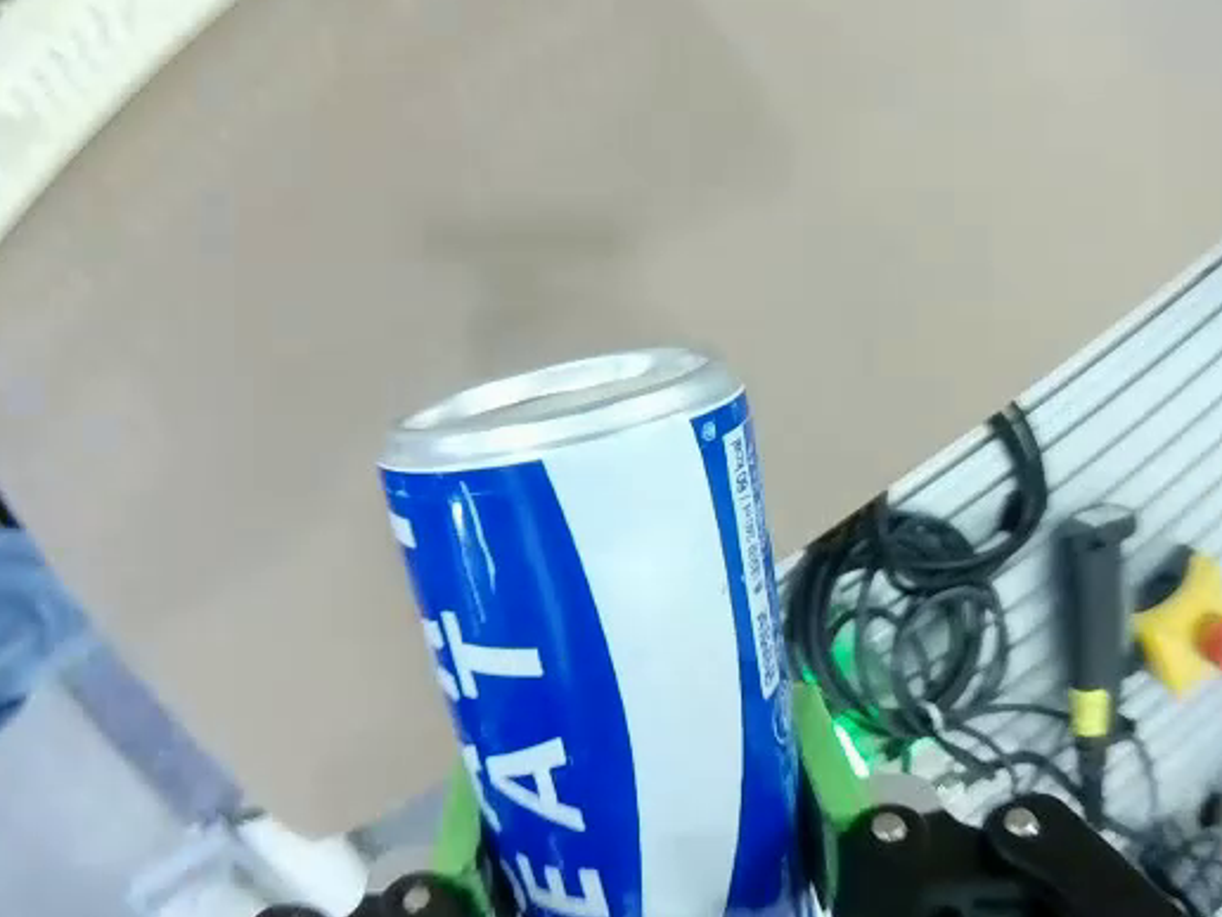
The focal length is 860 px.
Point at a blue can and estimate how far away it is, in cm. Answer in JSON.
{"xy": [593, 669], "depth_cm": 9.9}
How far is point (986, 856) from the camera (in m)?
0.09
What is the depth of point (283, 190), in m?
0.32
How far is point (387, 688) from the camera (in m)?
0.38
